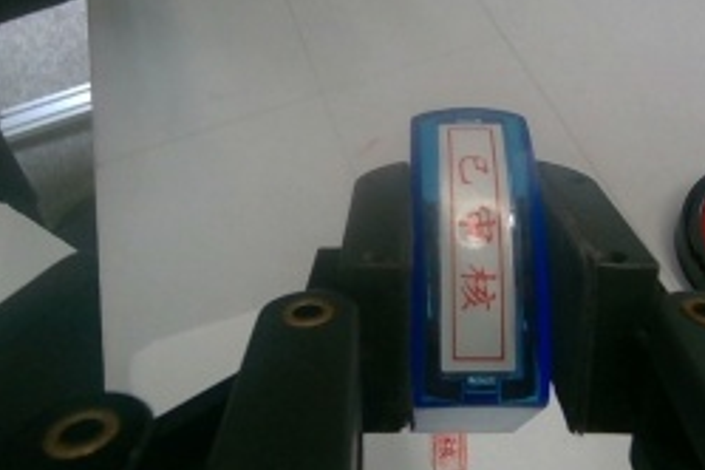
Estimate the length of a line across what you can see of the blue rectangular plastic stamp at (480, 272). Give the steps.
True size: about 5.0 cm
Opposite edges: (478, 108), (482, 428)
Size in the image = sqrt((482 - 478)^2 + (428 - 108)^2) = 320 px
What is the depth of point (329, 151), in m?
0.267
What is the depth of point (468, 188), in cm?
9.4
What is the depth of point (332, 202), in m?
0.251
